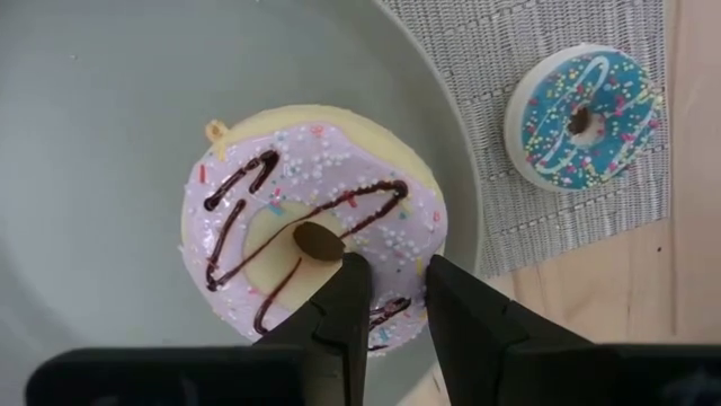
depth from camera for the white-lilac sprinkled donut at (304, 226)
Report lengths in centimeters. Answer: 10.7 centimetres
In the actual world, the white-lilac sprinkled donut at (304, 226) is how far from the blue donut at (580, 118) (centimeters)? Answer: 9.6 centimetres
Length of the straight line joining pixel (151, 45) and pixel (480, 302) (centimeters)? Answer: 12.1 centimetres
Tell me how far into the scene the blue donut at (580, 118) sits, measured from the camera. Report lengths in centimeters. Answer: 11.9 centimetres
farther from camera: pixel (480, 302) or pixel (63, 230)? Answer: pixel (63, 230)
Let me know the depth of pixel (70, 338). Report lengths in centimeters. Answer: 14.0 centimetres
